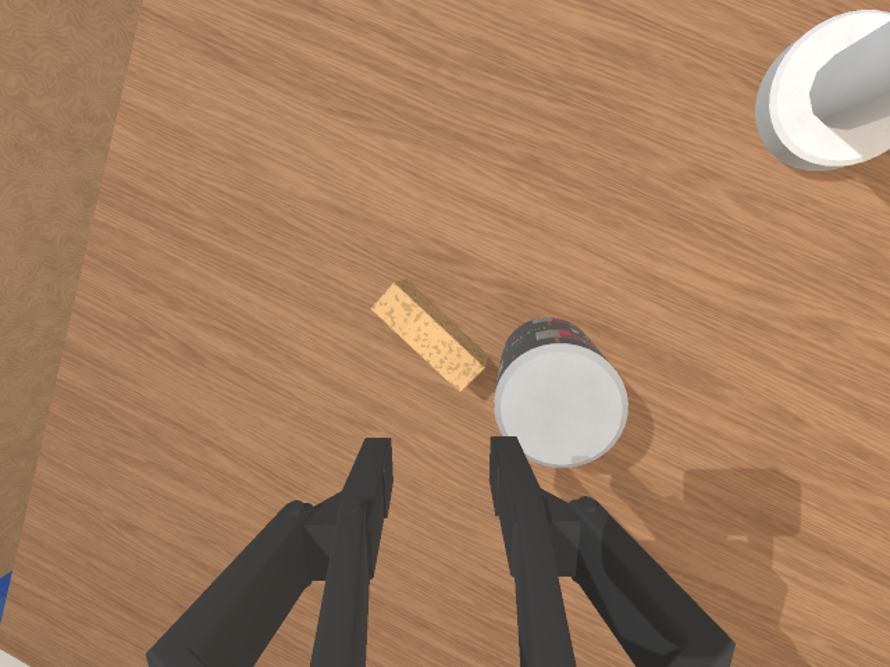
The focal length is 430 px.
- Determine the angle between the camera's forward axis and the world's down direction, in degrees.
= 14
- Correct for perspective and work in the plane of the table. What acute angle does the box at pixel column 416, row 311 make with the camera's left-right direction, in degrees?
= 42
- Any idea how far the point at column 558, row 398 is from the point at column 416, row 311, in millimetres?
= 124
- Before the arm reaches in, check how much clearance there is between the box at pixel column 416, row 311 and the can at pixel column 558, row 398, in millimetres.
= 10
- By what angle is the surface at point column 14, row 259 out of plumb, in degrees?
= 0
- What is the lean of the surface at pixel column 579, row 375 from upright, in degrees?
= 90
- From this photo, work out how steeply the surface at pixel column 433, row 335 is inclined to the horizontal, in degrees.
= 0
